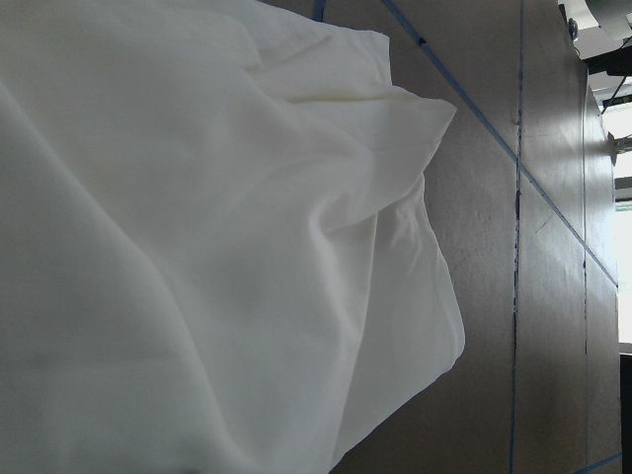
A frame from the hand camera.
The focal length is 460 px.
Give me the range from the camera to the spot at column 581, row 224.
34.1 inches

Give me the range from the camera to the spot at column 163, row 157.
7.7 inches

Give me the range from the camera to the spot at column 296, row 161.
9.8 inches

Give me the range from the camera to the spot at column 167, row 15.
7.9 inches

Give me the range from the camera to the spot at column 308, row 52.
10.5 inches

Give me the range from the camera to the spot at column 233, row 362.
8.2 inches

